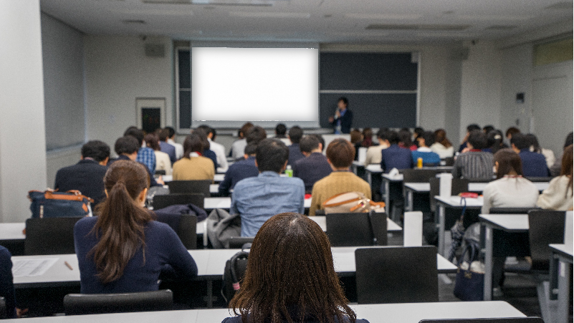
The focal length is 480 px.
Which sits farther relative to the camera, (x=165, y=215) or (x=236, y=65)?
(x=236, y=65)

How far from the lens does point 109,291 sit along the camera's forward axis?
194 cm

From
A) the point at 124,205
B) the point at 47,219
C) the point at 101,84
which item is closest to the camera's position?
the point at 124,205

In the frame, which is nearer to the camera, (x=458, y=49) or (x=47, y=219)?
(x=47, y=219)

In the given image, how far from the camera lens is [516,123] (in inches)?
415

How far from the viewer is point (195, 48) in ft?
36.0

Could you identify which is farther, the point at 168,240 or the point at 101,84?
the point at 101,84

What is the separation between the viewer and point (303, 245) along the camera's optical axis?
109 cm

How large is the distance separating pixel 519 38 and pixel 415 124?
3.02m

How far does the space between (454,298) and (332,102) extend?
27.3 feet

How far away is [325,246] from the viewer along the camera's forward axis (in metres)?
1.12

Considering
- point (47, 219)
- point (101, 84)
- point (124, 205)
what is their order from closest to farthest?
point (124, 205), point (47, 219), point (101, 84)

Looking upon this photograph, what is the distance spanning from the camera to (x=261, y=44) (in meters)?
11.1

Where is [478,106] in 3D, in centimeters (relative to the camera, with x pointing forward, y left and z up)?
(1127, -447, 129)

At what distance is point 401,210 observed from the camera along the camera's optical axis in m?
6.12

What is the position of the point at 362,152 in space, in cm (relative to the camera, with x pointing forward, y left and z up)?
(790, -123, 15)

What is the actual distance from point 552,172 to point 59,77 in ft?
26.6

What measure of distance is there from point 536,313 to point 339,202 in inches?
69.9

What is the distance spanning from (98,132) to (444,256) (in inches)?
336

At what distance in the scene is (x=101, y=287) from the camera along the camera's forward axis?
1941 millimetres

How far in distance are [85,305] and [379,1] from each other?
635 cm

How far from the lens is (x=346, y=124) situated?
11320 millimetres

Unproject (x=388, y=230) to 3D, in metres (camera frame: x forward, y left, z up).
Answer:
(3.06, -0.64, -0.44)
